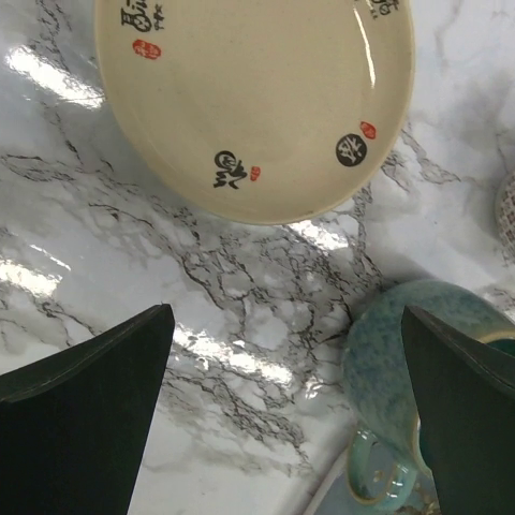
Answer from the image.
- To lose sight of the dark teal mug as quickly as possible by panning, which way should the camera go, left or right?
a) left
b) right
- a) left
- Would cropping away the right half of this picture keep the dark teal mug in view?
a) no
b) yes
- a) no
